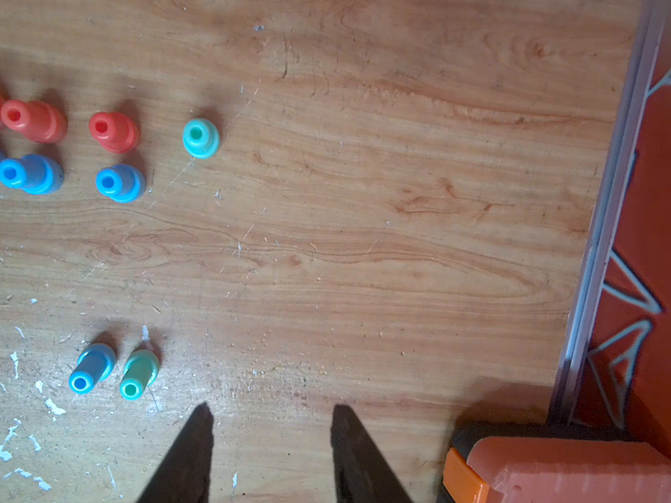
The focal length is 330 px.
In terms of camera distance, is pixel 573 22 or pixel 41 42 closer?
pixel 41 42

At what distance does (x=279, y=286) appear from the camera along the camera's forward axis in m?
0.271

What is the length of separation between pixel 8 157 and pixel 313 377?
287 millimetres

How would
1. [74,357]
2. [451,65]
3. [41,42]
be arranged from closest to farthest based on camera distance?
[41,42], [74,357], [451,65]

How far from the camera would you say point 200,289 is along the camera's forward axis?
25.3cm

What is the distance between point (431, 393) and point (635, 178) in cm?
30.1

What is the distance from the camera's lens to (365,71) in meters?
0.262

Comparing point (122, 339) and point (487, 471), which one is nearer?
point (122, 339)

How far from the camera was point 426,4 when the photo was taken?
26.7 centimetres

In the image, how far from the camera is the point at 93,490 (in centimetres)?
25.4

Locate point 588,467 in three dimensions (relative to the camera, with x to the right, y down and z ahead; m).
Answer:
(0.196, 0.160, 0.313)

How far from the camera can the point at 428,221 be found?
0.299 meters

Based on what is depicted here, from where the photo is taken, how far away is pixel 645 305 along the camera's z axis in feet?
1.285

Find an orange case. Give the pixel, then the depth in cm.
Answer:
(567, 487), 30.6 cm

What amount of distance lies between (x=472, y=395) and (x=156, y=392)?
285 mm

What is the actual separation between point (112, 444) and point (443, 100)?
382 millimetres

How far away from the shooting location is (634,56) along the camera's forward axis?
1.081ft

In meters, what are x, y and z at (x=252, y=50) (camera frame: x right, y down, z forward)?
(-0.063, -0.141, 0.235)
